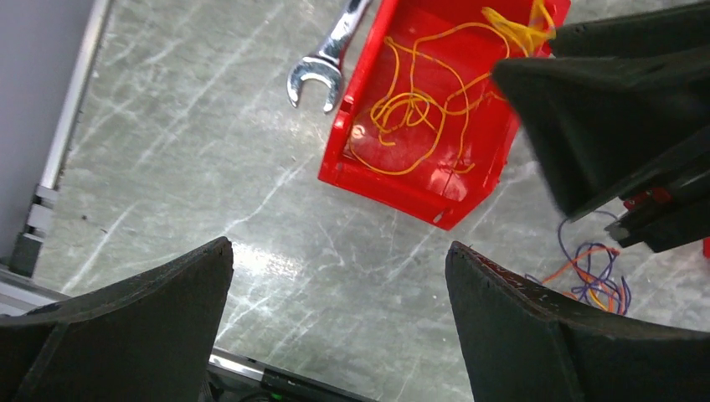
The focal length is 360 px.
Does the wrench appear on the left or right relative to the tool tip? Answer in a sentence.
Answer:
Relative to my fingers, the wrench is on my left.
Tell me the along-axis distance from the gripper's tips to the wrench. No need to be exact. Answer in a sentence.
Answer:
Counting only the direction the gripper points, the wrench is ahead of the jaw tips by 8 inches.
